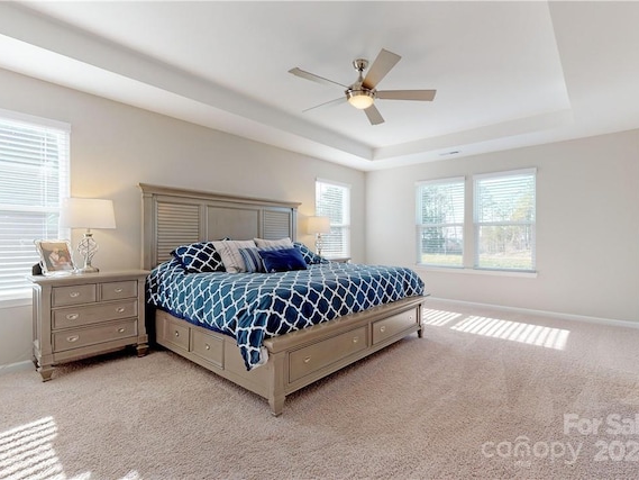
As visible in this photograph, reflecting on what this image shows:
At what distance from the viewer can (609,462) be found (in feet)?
5.57

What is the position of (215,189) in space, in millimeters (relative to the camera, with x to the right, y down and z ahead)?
(-1339, -649, 4271)

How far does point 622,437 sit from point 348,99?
2.90 meters

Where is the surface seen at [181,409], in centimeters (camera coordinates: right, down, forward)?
(-92, 112, 221)

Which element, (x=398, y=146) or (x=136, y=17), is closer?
(x=136, y=17)

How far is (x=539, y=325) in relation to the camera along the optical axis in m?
4.25

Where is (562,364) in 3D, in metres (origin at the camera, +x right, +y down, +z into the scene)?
(2.15, 1.10, 2.95)

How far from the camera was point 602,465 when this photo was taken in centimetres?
167

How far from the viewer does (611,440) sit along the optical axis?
1875 mm

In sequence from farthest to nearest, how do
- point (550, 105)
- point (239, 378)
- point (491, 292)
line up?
point (491, 292) → point (550, 105) → point (239, 378)

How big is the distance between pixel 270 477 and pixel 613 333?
436 centimetres

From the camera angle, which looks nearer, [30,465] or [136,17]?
[30,465]

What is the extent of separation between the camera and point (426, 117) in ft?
14.3

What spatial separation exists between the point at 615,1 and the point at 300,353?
9.41 ft

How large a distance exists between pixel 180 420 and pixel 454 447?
1.62 m

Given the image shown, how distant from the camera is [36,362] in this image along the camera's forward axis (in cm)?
286

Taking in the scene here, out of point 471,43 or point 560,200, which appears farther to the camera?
point 560,200

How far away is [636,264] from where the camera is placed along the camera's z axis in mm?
4143

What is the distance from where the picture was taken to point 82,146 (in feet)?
10.5

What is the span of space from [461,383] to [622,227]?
343 centimetres

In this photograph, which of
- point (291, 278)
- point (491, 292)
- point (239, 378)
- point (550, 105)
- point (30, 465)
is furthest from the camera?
point (491, 292)

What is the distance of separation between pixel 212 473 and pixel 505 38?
139 inches

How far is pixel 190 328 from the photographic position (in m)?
2.85
